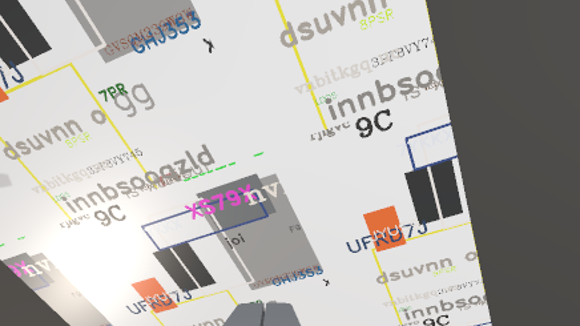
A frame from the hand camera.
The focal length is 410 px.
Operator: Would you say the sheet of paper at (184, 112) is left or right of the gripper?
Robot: Left, judging by the image.
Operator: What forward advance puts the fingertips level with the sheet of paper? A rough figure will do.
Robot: Roughly 7cm.
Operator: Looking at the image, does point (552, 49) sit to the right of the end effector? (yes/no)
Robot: yes
